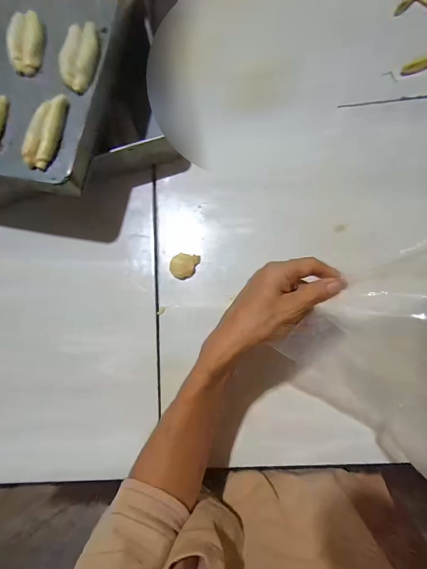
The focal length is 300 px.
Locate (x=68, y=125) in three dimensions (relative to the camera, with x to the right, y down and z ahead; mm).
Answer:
(-201, -221, 410)

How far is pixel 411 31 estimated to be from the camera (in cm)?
48.5

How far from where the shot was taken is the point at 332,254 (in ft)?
1.413

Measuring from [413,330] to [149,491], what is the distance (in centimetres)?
33.7

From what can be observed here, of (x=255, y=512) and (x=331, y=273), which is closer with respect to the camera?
(x=331, y=273)

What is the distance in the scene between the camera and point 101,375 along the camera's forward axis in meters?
0.606

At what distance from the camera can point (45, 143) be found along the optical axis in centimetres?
39.1

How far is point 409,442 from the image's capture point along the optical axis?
0.338 m

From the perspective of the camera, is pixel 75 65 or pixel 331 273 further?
pixel 75 65

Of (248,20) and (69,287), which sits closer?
(69,287)

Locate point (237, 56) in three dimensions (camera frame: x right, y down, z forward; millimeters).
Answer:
(55, -533, 691)

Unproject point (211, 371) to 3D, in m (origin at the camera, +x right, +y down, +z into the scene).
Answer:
(-0.002, 0.081, 0.274)

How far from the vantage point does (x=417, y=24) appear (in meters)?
0.475

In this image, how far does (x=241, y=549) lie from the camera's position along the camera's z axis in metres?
0.274

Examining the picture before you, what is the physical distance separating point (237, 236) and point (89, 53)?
0.329 metres

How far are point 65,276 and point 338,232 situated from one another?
493mm

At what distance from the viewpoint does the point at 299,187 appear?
0.444 m

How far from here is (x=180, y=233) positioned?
436 millimetres

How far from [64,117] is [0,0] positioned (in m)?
0.279

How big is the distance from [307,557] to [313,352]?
8.59 inches

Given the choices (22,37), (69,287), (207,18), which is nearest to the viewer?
(22,37)

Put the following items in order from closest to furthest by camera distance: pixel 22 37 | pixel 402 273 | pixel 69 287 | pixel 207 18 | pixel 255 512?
pixel 255 512, pixel 402 273, pixel 22 37, pixel 69 287, pixel 207 18

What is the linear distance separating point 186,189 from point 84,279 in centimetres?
29.7
